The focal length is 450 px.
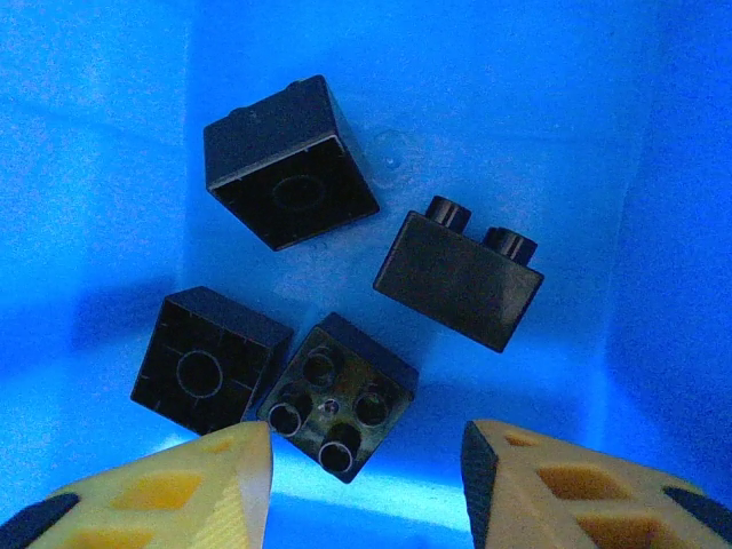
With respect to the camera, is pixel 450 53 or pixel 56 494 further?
pixel 450 53

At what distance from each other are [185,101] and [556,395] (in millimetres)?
137

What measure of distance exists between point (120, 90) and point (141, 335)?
3.06 inches

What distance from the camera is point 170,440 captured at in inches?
5.89

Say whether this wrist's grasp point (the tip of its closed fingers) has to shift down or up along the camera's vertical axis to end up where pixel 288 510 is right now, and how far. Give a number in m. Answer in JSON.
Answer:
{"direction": "down", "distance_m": 0.041}

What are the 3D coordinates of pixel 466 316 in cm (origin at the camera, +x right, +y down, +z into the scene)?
(2.4, 0.9, 10.1)

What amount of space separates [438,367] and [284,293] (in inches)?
1.99

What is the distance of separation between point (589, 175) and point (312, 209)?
2.89 inches

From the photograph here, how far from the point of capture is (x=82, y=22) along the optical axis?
13.8 cm

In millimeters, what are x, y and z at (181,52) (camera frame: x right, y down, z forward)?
(-54, -67, 133)

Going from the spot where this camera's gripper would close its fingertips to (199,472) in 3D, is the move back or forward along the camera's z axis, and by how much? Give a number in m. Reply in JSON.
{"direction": "back", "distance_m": 0.023}

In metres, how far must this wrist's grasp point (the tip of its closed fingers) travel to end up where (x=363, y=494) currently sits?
0.058

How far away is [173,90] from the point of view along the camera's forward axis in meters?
0.136

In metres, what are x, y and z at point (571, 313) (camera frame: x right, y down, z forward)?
(0.057, 0.010, 0.121)

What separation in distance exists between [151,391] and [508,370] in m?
0.101

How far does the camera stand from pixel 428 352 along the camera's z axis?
13.0 centimetres

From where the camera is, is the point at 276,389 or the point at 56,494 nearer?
the point at 56,494

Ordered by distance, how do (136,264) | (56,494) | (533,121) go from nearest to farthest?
1. (56,494)
2. (533,121)
3. (136,264)

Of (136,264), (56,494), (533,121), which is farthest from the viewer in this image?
(136,264)

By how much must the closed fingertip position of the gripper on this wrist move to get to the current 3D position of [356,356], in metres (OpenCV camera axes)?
(-0.003, -0.014, 0.024)

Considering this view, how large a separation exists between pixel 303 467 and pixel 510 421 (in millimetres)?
65

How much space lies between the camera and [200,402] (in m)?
0.125

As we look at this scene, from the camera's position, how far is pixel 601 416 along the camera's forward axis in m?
0.120

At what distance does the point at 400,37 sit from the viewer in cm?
12.3

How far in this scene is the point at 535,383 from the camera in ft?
0.408

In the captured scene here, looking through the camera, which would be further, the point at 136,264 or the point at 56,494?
the point at 136,264

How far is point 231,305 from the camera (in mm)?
133
